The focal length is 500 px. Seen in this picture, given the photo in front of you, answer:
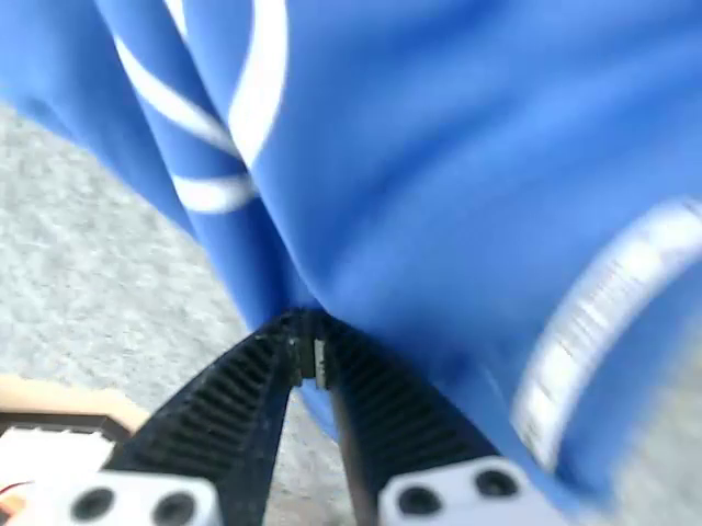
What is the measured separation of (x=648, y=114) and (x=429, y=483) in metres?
0.079

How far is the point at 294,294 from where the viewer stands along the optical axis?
0.457 feet

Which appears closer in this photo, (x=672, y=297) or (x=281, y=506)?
(x=672, y=297)

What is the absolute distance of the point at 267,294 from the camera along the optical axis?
0.137 meters

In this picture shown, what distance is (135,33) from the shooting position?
104 mm

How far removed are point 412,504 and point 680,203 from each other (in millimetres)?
84

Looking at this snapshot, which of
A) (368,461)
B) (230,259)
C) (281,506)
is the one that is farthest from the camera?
(281,506)

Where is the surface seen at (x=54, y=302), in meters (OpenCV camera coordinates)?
(-0.100, 0.016, 0.172)

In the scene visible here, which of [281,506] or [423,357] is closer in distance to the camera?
[423,357]

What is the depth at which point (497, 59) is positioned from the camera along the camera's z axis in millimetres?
94

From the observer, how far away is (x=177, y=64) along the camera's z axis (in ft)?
0.351

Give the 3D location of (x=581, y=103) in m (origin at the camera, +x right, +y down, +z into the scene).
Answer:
(0.046, -0.030, 0.096)

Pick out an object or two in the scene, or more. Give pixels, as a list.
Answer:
- blue shirt (439, 164)

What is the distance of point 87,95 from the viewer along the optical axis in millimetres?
116

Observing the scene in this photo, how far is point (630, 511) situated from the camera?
7.48 inches

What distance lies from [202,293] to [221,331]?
0.017 metres

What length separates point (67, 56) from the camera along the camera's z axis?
0.111 metres
